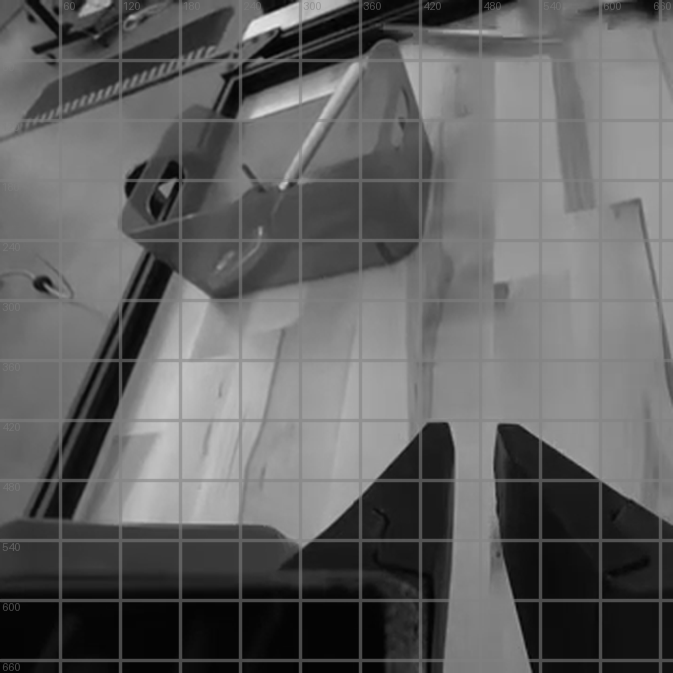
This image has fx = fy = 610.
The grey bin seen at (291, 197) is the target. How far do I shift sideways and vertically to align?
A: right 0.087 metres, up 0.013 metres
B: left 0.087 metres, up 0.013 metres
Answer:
B: left 0.087 metres, up 0.013 metres
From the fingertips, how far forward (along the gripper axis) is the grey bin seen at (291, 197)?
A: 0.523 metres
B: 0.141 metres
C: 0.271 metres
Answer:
C: 0.271 metres
